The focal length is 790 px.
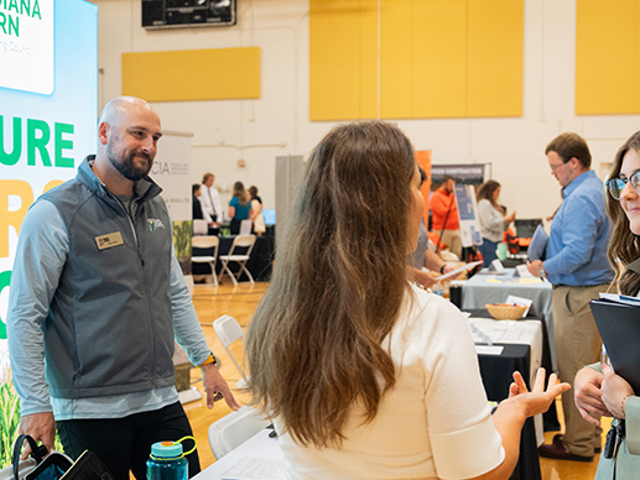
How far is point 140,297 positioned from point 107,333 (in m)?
0.17

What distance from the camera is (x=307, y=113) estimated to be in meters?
14.3

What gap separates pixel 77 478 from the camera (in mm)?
1992

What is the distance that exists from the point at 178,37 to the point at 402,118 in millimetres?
4493

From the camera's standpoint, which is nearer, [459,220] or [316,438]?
[316,438]

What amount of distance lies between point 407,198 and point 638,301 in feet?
1.76

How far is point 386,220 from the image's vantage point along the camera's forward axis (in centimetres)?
125

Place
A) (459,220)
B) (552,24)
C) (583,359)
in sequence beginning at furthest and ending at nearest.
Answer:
(552,24) > (459,220) > (583,359)

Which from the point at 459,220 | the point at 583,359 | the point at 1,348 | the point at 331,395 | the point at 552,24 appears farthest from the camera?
the point at 552,24

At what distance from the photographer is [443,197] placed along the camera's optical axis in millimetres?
10482

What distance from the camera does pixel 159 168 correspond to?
6403 mm

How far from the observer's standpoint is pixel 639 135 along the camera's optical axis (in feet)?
5.54

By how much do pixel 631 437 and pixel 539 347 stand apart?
311 cm

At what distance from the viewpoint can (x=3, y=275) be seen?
12.2 feet

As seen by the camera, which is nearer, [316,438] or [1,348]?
[316,438]

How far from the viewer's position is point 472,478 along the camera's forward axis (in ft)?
4.02

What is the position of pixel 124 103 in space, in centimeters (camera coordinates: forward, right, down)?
(272, -68, -47)

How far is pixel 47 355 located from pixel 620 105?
475 inches

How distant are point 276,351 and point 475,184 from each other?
12.5 meters

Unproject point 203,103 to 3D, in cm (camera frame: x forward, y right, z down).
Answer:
(1477, -219, -257)

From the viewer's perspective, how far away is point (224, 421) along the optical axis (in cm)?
266

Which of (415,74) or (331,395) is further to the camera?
(415,74)

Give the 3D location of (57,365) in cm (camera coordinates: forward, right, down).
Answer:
(261, -87, 42)
